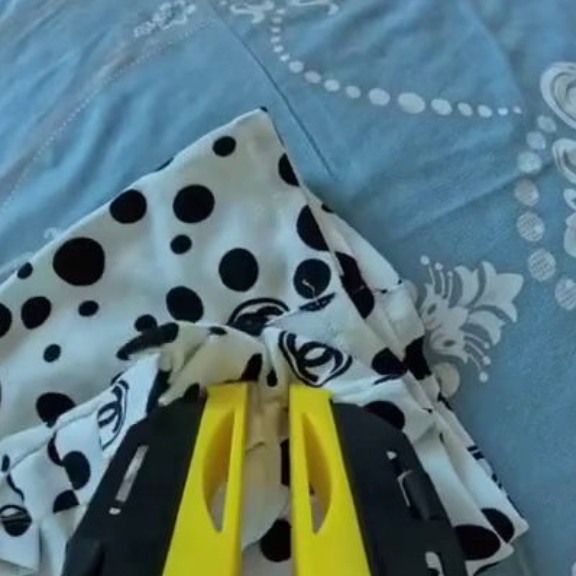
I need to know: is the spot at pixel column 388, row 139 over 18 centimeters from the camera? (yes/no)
yes
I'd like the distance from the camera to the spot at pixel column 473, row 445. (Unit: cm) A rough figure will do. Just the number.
19
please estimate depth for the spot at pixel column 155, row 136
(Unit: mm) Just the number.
283
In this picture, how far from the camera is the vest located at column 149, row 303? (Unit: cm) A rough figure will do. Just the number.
21
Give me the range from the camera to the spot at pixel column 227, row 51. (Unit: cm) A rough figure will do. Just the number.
31
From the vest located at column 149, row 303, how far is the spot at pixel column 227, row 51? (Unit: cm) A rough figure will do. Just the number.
22
